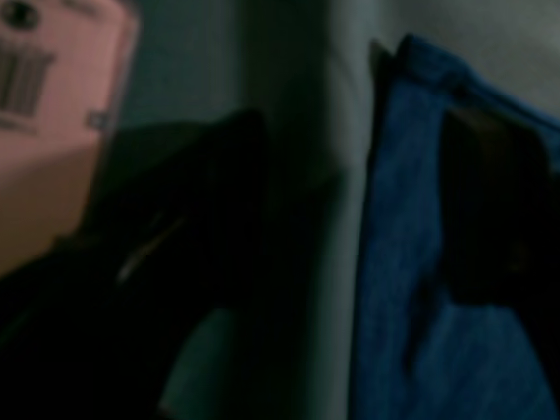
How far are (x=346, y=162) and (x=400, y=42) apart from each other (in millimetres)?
43

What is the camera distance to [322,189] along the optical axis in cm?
11.9

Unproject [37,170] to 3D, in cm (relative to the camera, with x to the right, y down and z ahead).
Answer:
(-3.9, -0.7, 8.4)

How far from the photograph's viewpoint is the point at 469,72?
13.8 cm

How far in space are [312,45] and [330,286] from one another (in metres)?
0.063

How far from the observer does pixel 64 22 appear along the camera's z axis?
0.084 meters

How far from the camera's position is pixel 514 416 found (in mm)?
151

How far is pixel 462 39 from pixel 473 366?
10.9 cm

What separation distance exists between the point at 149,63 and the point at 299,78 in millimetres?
35

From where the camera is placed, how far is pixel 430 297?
0.135 metres

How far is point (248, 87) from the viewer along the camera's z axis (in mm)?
113

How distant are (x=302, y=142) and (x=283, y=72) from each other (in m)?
0.018

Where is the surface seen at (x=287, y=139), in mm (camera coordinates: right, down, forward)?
(2, -18, 117)

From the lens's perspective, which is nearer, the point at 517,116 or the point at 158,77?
the point at 158,77

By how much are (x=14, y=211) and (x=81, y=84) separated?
0.078ft

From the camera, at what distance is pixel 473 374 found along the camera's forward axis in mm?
143

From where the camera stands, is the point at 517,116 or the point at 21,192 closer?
the point at 21,192

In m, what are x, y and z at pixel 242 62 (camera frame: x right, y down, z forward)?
(-0.009, -0.036, 0.112)

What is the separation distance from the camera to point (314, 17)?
117 mm

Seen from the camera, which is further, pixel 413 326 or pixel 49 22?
pixel 413 326

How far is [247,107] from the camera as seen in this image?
0.371 ft
